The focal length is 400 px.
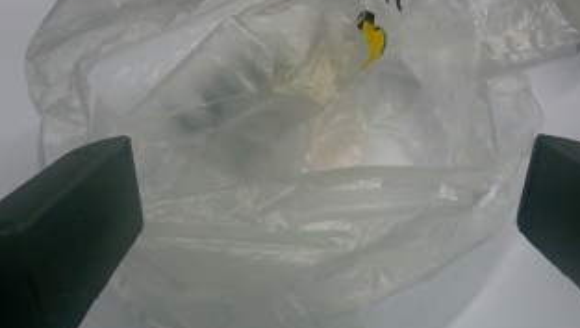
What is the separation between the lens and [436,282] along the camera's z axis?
225 mm

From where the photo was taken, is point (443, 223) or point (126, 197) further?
point (443, 223)

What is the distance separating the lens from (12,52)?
0.896 feet

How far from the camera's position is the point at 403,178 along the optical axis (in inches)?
7.06

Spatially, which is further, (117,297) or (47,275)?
(117,297)

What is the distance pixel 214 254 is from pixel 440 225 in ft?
0.34

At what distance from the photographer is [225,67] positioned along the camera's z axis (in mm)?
143

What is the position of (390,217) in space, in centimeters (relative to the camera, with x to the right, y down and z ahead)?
(4.1, 2.2, 16.5)

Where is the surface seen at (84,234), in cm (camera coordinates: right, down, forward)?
(-3.6, 1.2, 7.1)

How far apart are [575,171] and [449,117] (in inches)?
8.11

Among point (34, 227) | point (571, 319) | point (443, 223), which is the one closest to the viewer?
point (34, 227)

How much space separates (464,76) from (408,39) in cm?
5.5

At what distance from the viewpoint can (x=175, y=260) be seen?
0.14 m

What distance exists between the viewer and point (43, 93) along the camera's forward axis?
0.15 metres

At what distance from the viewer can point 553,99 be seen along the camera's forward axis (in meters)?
0.35

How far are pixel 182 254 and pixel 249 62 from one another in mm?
71

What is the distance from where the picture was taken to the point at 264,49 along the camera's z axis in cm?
14.1

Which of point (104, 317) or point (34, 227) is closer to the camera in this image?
point (34, 227)

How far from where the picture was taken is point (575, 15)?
359 millimetres

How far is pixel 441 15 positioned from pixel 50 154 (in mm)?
251

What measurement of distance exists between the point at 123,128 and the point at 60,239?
0.299ft

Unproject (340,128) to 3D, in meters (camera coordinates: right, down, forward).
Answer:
(0.035, -0.025, 0.280)

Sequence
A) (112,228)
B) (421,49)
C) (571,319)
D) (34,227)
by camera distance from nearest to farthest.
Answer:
1. (34,227)
2. (112,228)
3. (571,319)
4. (421,49)
